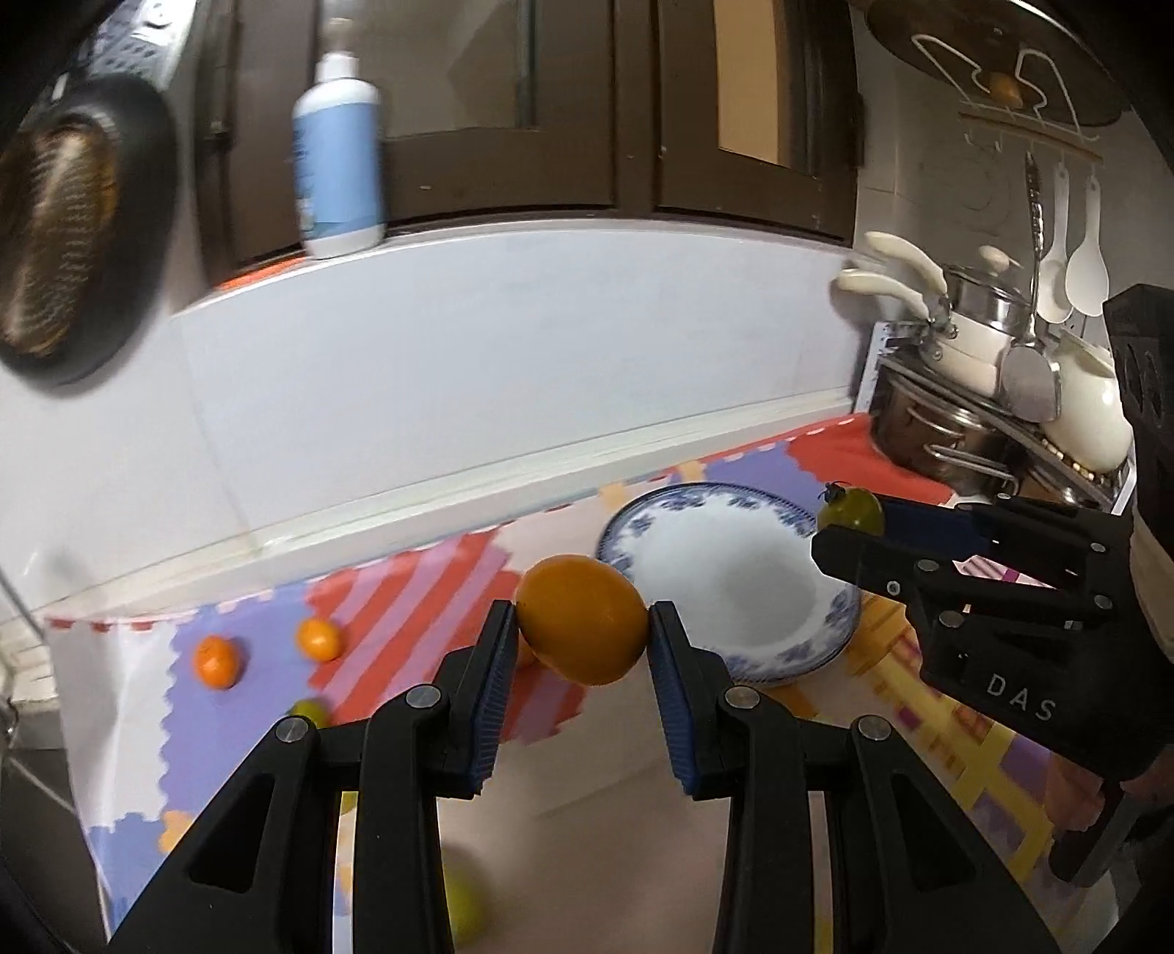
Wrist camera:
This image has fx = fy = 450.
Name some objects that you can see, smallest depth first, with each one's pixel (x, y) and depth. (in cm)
blue and white plate: [737, 566], 34.8 cm
stainless steel pot: [925, 434], 41.7 cm

